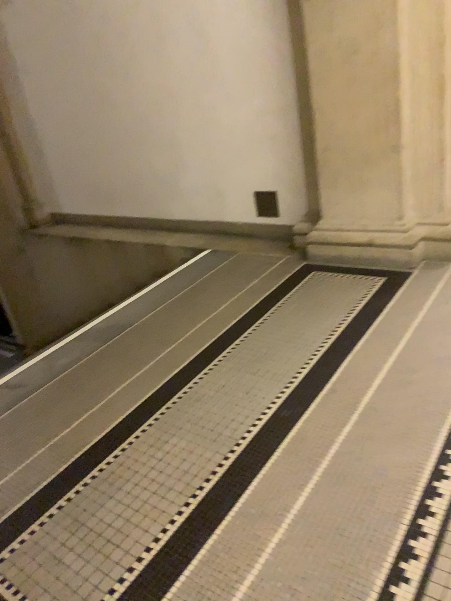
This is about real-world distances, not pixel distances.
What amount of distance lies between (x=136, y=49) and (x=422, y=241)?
8.90ft

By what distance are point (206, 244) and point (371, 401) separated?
2.50 meters

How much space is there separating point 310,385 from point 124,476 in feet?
2.83

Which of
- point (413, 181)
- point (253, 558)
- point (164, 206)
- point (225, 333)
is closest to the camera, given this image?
point (253, 558)

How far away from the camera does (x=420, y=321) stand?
248cm

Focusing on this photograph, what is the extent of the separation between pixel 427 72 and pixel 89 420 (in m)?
2.55

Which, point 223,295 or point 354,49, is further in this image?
point 223,295

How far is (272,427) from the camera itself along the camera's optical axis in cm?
198

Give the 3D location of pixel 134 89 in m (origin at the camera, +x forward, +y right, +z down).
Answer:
(4.20, -0.77, -1.73)

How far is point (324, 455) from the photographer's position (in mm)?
1794

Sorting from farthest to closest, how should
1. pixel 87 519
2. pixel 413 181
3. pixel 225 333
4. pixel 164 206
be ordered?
1. pixel 164 206
2. pixel 413 181
3. pixel 225 333
4. pixel 87 519

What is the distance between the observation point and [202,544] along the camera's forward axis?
1.55m

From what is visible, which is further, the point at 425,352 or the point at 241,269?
the point at 241,269

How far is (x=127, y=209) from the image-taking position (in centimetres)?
492

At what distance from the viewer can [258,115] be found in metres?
3.61

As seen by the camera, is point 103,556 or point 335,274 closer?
point 103,556

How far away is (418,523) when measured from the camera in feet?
4.83

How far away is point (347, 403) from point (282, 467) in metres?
0.42

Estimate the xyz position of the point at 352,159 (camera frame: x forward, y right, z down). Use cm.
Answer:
(306, 79, -83)

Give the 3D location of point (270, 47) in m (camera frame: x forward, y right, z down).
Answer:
(3.32, 0.31, -1.65)

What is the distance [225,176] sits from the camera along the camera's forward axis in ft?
13.3

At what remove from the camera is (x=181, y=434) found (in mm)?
2047

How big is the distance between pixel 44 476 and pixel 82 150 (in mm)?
3738
